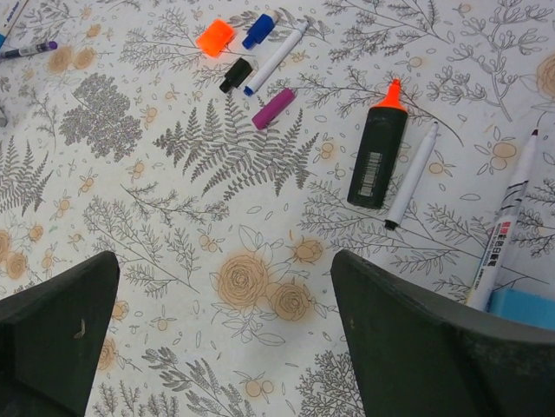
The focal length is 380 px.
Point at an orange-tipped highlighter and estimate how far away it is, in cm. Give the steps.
Pixel: (384, 126)
Edges: (362, 138), (399, 148)
Size in the image = √((399 − 362)² + (148 − 138)²) = 38 px
True size ≈ 2.6 cm
Distance = focal length × true size ÷ size in the image = 380 × 2.6 ÷ 38 = 26.0 cm
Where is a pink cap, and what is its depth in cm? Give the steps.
Pixel: (283, 99)
Edges: (254, 125), (291, 91)
Size in the image = √((291 − 254)² + (125 − 91)²) = 50 px
True size ≈ 4.2 cm
Distance = focal length × true size ÷ size in the image = 380 × 4.2 ÷ 50 = 31.9 cm
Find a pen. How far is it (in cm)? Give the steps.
Pixel: (408, 187)
Edges: (388, 229), (437, 122)
Size in the image = √((437 − 388)² + (229 − 122)²) = 118 px
True size ≈ 8.4 cm
Distance = focal length × true size ÷ size in the image = 380 × 8.4 ÷ 118 = 27.1 cm
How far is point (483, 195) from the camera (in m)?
0.247
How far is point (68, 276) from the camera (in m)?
0.113
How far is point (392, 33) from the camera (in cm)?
30.3
